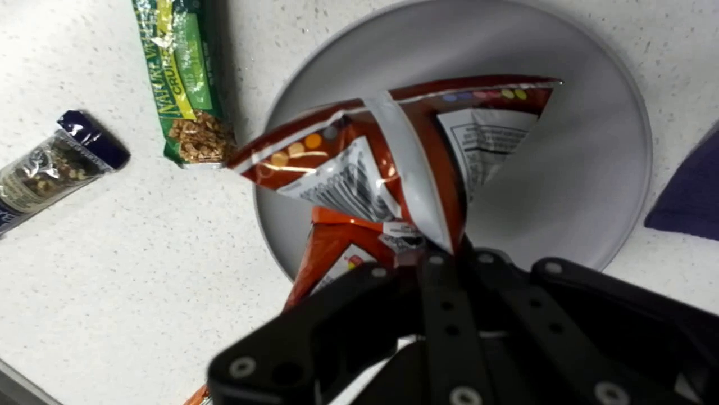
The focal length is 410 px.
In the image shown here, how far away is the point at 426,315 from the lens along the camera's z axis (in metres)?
0.096

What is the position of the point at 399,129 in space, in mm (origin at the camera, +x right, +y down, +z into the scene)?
(12, -25, 138)

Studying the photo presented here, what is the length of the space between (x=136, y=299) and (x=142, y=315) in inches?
0.75

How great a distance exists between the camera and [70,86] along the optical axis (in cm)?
26.9

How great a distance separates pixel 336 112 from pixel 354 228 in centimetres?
4.5

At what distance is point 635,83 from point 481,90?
0.156 metres

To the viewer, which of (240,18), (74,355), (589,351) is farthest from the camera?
(74,355)

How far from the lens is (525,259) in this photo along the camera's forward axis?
31.7 centimetres

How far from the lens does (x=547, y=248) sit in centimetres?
31.0

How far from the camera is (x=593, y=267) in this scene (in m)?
0.312

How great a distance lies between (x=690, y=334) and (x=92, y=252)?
0.381 meters

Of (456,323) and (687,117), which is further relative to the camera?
(687,117)

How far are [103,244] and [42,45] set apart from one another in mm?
151

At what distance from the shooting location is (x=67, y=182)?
28.7cm

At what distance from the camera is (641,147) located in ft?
0.862

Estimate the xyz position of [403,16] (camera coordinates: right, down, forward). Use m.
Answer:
(0.023, -0.107, 0.236)

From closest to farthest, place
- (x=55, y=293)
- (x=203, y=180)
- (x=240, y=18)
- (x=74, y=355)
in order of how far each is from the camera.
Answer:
(x=240, y=18) → (x=203, y=180) → (x=55, y=293) → (x=74, y=355)

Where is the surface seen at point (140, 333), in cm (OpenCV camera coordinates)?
(-20.4, 12.0, 37.9)

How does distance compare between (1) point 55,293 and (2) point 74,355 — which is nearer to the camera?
(1) point 55,293

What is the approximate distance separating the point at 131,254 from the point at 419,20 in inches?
11.11

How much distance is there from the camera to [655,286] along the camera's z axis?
328mm

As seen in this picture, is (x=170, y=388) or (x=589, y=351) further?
(x=170, y=388)

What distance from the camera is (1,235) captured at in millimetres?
332
